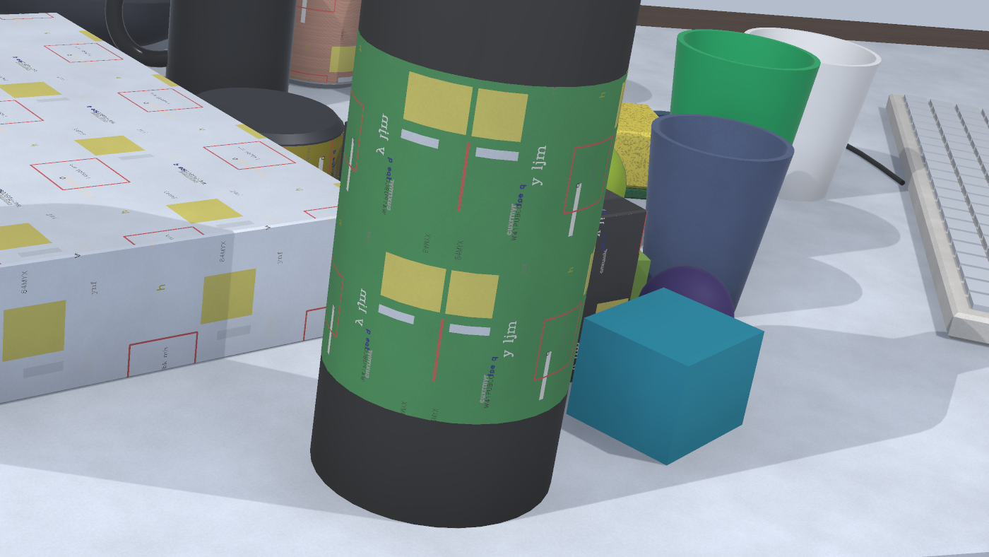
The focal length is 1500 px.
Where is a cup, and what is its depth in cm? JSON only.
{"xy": [711, 194], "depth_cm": 67.1}
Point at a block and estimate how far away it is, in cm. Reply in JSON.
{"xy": [663, 374], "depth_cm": 56.0}
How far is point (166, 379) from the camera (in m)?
0.572
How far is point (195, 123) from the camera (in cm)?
68.6
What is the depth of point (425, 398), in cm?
48.7
